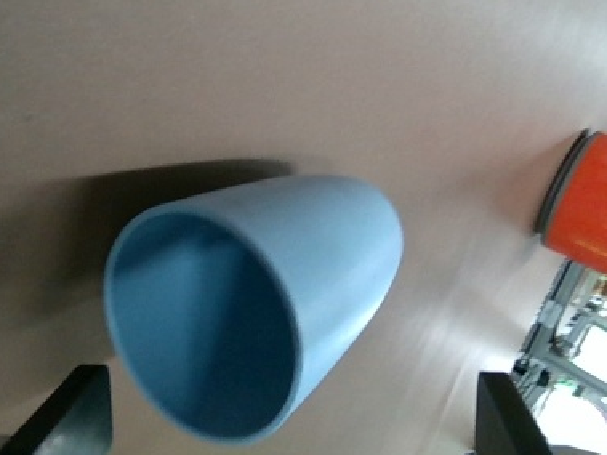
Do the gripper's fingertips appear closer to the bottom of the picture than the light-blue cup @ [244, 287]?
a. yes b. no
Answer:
a. yes
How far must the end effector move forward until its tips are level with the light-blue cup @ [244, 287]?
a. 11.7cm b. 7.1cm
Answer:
b. 7.1cm
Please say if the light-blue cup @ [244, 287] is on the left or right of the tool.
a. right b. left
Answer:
b. left
